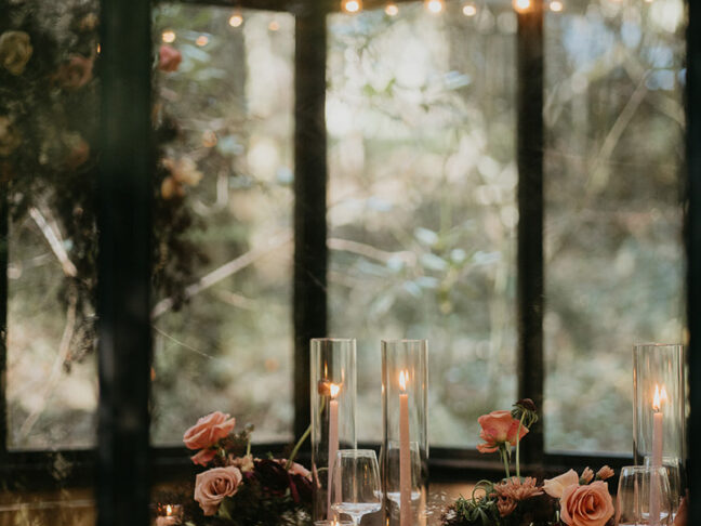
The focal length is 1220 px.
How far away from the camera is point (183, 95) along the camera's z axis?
419 centimetres

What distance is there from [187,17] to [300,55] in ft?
1.31

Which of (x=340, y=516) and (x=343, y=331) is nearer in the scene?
(x=340, y=516)

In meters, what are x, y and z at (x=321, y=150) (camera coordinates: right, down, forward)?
(-0.10, -0.38, 4.13)

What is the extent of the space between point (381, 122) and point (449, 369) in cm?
131

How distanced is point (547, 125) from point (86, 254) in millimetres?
2077

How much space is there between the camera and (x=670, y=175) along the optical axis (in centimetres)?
518

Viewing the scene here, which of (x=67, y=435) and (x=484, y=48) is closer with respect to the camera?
(x=67, y=435)

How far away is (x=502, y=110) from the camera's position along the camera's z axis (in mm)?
4498

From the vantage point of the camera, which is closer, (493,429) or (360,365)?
(493,429)

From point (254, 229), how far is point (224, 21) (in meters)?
0.72

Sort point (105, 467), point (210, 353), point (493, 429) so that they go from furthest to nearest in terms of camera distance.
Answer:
point (210, 353) → point (493, 429) → point (105, 467)

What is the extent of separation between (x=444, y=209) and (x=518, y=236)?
47.3 inches

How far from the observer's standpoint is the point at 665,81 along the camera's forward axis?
14.7 ft

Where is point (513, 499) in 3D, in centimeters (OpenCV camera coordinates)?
(32, 46, 242)

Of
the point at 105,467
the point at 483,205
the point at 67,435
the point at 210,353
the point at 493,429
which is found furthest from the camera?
the point at 483,205

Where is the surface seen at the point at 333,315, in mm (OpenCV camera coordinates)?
(-78, 244, 5680)

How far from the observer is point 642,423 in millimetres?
2383

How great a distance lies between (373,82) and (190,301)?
3.67 feet

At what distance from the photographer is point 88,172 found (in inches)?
119

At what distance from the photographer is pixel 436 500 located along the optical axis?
317cm

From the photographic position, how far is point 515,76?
403cm

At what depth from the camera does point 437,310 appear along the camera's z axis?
5.42 m
